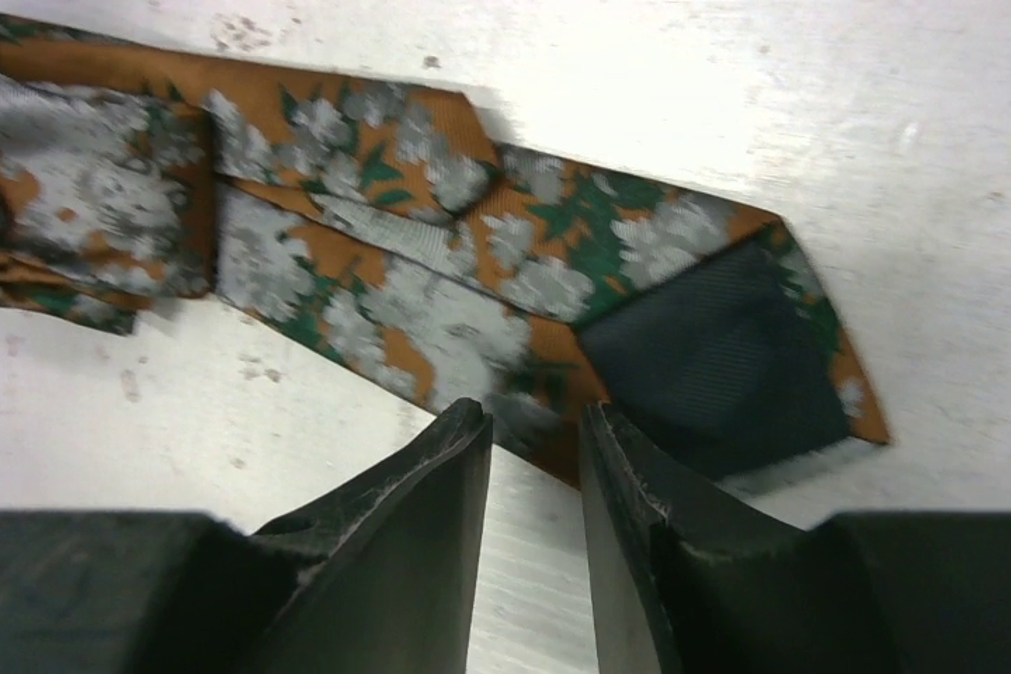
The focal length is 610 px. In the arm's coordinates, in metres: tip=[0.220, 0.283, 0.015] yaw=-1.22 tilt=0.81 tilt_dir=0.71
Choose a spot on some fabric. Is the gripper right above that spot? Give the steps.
Fabric: at (419, 245)
Spot straight below the gripper: (538, 406)
Offset right in the image ~ -0.032 m
Offset up in the image ~ 0.040 m
Image right, in the arm's axes = (cos(yaw), sin(yaw)) = (cos(-1.22), sin(-1.22)) = (0.344, -0.939)
Image up, in the arm's axes = (-sin(yaw), cos(yaw)) = (0.939, 0.344)
Move = offset right * image right + offset up * image up = -0.032 * (0.344, -0.939) + 0.040 * (0.939, 0.344) = (0.027, 0.044) m
New position = tip + move = (0.220, 0.283) + (0.027, 0.044) = (0.247, 0.327) m
Distance to move = sqrt(0.027**2 + 0.044**2) = 0.052 m
Lined up (within 0.02 m)? 0.052 >= 0.02, so no
